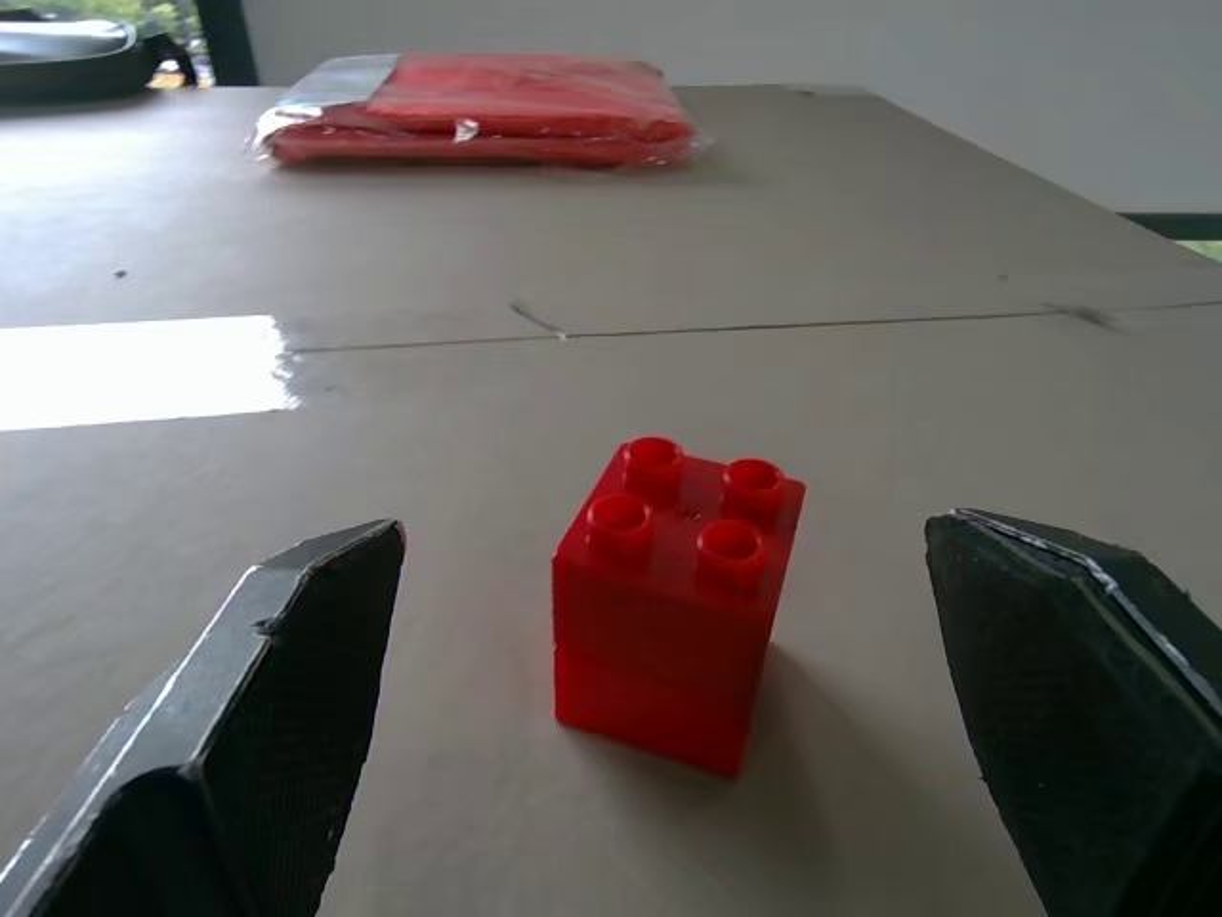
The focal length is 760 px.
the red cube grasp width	3.1 cm
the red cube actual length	4.8 cm
